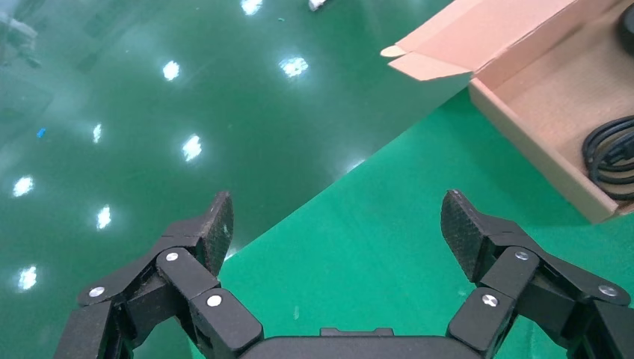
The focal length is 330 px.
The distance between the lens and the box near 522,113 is 14in.
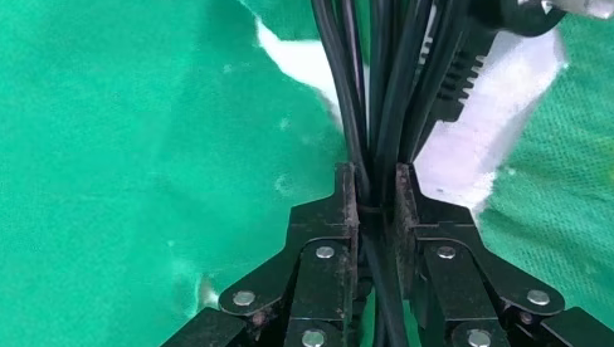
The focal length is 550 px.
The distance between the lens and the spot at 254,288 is 4in.
